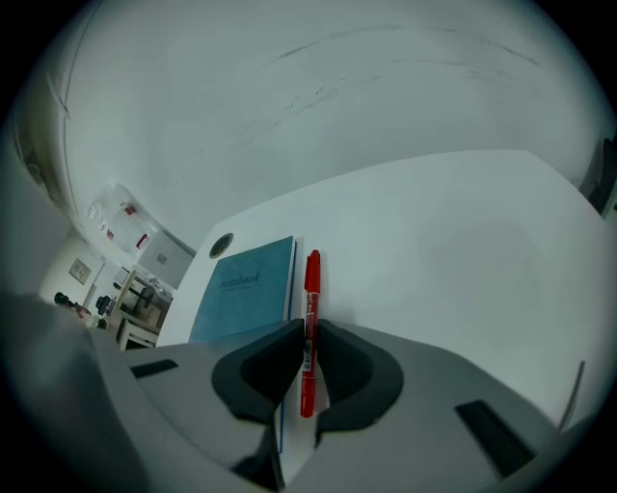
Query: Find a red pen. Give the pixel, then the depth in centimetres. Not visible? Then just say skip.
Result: (x=312, y=289), 12.9 centimetres
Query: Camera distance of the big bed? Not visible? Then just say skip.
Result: skip
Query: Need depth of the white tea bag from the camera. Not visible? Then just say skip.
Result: skip
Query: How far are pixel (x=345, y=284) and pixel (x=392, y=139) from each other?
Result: 46.4 centimetres
